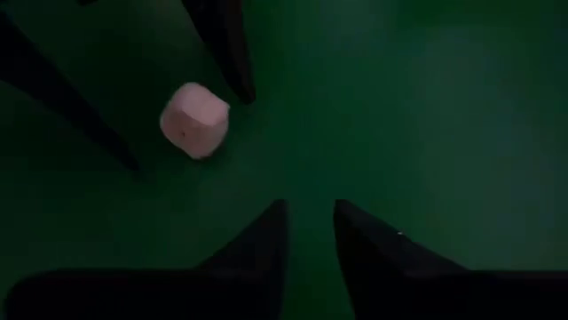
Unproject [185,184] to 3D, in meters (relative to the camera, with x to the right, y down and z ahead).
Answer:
(-0.050, 0.011, 0.144)

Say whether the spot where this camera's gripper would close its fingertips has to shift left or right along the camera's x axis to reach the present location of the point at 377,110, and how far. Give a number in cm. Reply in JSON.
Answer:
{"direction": "right", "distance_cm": 4.7}

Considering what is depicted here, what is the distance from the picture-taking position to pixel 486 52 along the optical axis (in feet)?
0.716

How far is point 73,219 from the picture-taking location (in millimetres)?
130

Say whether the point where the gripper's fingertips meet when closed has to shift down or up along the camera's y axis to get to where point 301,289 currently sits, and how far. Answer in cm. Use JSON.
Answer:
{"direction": "down", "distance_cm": 4.1}

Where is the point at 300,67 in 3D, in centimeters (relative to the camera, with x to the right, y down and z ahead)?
(0.9, -6.1, 18.4)

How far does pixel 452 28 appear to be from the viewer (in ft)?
0.729

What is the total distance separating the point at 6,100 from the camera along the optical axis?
0.477 feet

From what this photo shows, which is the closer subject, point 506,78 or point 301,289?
point 301,289

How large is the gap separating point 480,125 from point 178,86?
0.633 feet

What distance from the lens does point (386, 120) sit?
0.180 meters

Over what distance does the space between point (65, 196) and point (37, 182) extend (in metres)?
0.015

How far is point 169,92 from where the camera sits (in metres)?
0.162

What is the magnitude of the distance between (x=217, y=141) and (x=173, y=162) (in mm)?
29

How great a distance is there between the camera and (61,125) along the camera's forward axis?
0.145m

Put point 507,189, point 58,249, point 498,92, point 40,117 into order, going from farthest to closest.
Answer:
1. point 498,92
2. point 507,189
3. point 40,117
4. point 58,249

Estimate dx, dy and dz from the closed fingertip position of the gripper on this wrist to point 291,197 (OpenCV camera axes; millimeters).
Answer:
(-8, 0, 41)

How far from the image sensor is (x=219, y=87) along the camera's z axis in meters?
0.169

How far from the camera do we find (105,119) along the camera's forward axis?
0.150m

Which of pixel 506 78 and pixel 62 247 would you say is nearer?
pixel 62 247

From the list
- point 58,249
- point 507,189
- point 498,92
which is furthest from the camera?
point 498,92

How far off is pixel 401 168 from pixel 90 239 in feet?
0.534

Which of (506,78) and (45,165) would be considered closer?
(45,165)

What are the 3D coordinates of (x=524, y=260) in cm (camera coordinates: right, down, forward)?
(13.3, 5.5, 15.9)

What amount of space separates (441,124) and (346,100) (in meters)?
0.064

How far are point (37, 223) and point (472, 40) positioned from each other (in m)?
0.297

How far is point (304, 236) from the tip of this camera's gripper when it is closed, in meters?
0.040
